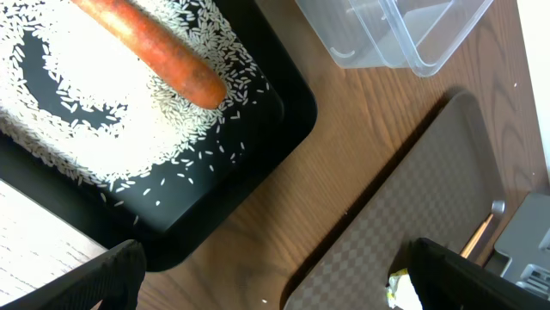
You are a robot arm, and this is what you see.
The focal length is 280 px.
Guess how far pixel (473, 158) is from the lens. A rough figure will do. 44 cm
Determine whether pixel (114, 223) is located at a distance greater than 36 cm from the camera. No
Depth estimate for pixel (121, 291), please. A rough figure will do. 8 cm
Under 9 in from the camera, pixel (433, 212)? No
